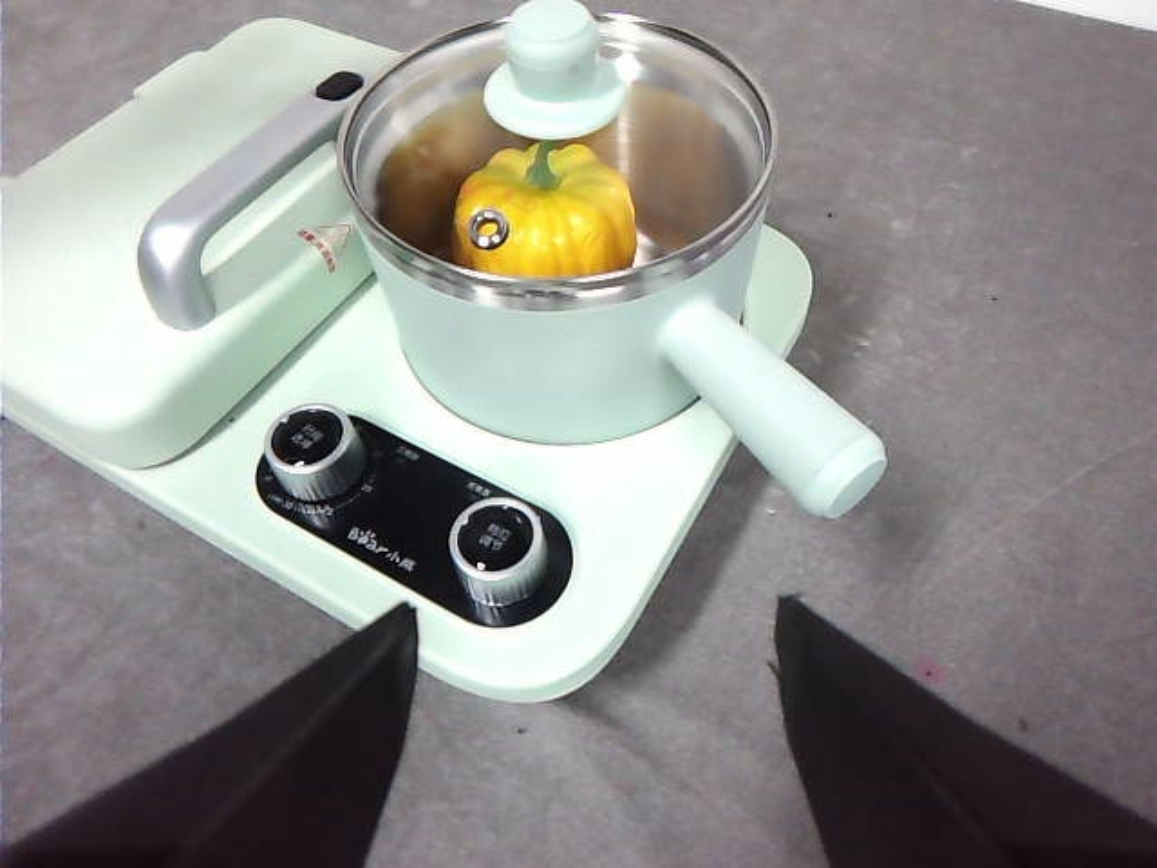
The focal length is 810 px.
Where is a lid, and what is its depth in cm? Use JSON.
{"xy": [552, 107], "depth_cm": 27.2}
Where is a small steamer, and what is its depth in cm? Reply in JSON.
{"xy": [577, 353], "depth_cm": 27.9}
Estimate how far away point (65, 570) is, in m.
0.362
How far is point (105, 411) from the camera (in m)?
0.305
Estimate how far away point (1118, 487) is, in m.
0.373
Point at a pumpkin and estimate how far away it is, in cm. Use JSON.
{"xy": [543, 214], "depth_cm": 33.2}
